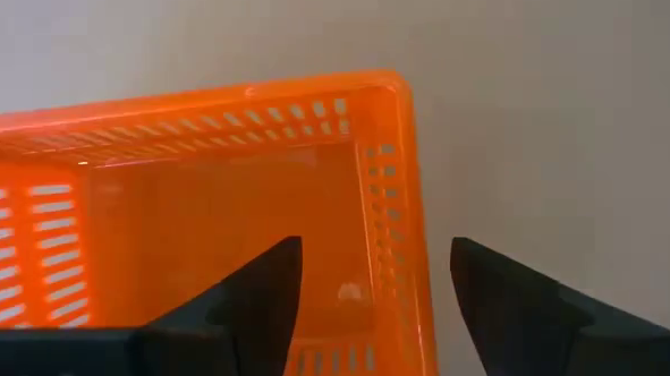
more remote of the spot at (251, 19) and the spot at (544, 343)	the spot at (251, 19)
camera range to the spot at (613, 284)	14.8 cm
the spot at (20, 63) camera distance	13.8 cm
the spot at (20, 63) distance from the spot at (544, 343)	18.6 cm
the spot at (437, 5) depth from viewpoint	13.9 cm
